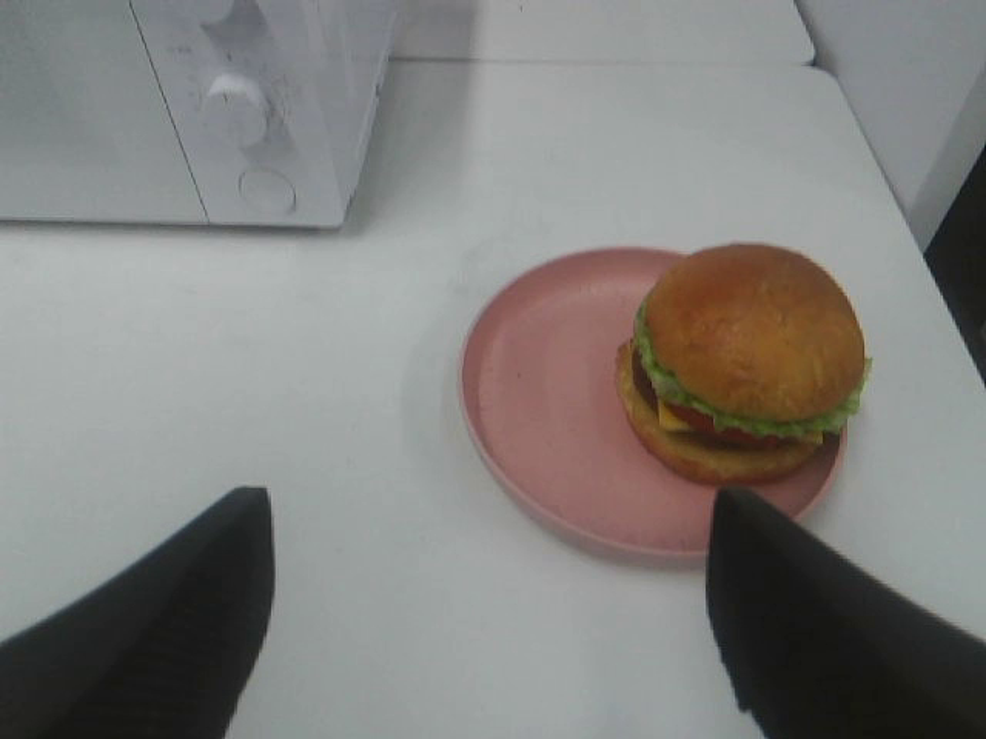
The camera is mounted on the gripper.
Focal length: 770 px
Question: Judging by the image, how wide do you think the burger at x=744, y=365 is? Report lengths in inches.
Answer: 4.9

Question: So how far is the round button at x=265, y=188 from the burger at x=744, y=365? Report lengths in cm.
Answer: 32.4

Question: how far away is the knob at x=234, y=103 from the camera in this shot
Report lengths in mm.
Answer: 440

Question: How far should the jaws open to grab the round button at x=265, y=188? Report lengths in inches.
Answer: 1.4

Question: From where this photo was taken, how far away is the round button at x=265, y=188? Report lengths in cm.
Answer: 50.6

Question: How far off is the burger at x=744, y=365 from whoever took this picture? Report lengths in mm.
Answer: 355

